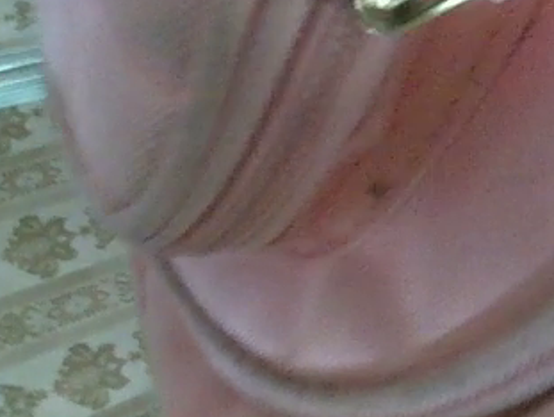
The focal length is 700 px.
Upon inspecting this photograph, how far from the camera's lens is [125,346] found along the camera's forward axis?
2.358 ft

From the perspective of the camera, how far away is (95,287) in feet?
2.388

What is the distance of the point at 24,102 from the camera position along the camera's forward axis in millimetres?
763

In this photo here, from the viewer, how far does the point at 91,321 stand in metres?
0.717

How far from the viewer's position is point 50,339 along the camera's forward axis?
70.0cm

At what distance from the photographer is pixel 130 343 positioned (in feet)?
2.366
